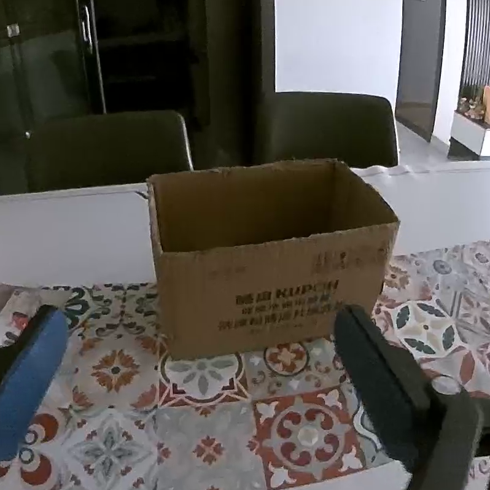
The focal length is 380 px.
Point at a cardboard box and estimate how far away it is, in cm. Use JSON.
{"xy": [260, 254], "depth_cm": 31.1}
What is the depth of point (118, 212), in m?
0.656
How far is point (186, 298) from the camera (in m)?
0.328
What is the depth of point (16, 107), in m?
1.546
